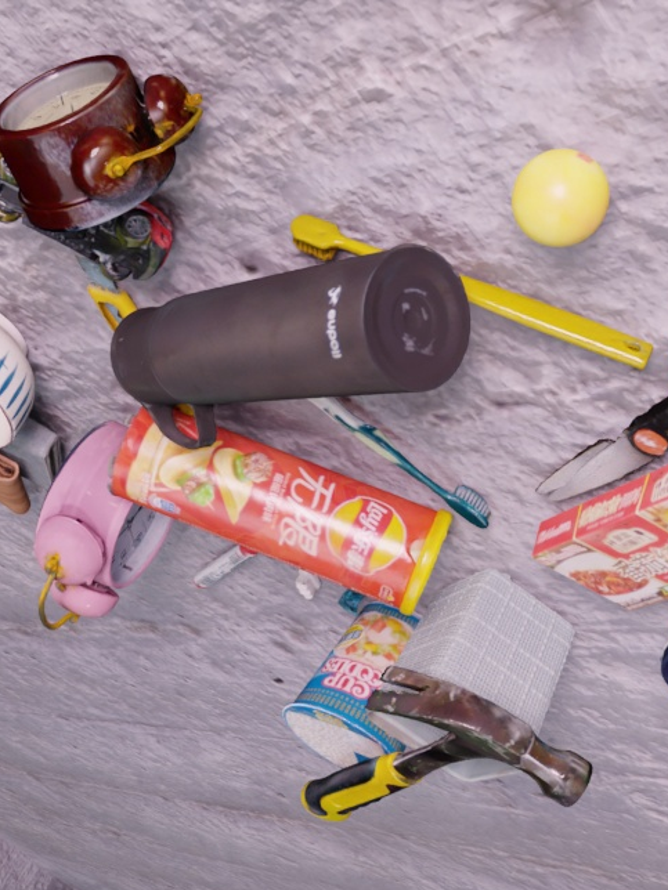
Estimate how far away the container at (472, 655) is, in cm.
85.2
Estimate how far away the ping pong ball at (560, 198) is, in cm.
53.2
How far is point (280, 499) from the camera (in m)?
0.784
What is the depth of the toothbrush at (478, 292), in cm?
62.9
